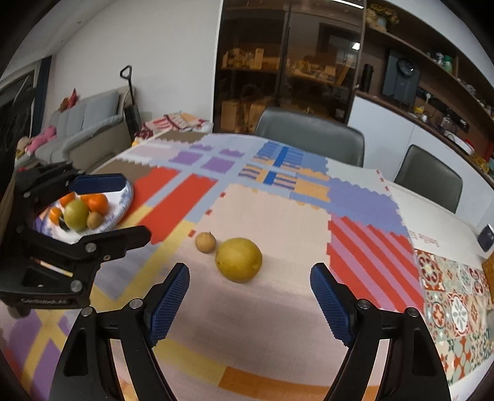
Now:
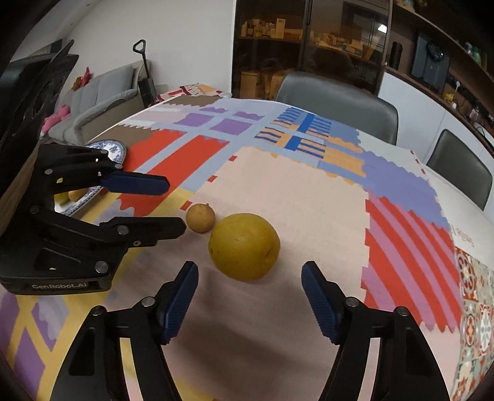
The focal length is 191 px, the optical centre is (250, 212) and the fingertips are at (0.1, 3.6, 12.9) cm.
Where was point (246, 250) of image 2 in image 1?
[240, 260]
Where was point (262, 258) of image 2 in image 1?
[251, 265]
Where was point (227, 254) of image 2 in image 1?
[229, 264]
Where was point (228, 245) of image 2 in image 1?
[229, 258]
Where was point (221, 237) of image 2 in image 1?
[224, 254]
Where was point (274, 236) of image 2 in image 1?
[258, 251]
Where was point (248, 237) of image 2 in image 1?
[241, 253]
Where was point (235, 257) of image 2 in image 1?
[234, 266]
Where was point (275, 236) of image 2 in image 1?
[259, 251]
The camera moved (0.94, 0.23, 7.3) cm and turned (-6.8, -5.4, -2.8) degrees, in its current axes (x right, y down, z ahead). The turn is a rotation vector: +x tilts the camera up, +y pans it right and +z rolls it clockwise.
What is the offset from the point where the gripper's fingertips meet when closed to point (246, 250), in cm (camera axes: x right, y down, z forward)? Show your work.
Same point in image 1: (240, 260)
Lens distortion: too large to triangulate
Depth by eye: about 11.4 cm
Right of the camera = (x - centre x) * depth / focal length = (246 - 250) * 11.4 / 191 = -0.2 cm
Down from the camera = (y - centre y) * depth / focal length = (250 - 212) * 11.4 / 191 = 2.3 cm
Offset = (right, down, depth) - fingertips = (-0.2, 2.3, 11.4) - (0.1, 3.6, 12.9) = (-0.3, -1.3, -1.5) cm
Would closing now pinch that exact spot? maybe
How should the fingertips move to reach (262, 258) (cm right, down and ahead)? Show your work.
Same point in image 1: (251, 265)
Lens distortion: small
Without the rotation = (251, 265) rotated by (6.8, 5.4, 2.8) degrees = (267, 242)
Parallax in y = 242 - 258 = -16 px
Pixels from centre = 242 - 212 = 30 px
Depth = (focal length * move down - pixels from centre * move ahead) / parallax = (191 * 0.23 - 30 * 7.3) / (-16) = (43.93 - 219) / (-16) = -175.07 / (-16) = 10.9 cm
Right of the camera = (x - centre x) * depth / focal length = (262 - 250) * 10.9 / 191 = 0.7 cm
Down from the camera = (y - centre y) * depth / focal length = (258 - 212) * 10.9 / 191 = 2.6 cm
Offset = (right, down, depth) - fingertips = (0.7, 2.6, 10.9) - (0.1, 3.6, 12.9) = (0.6, -1.0, -2.0) cm
Would closing now pinch that exact spot? maybe
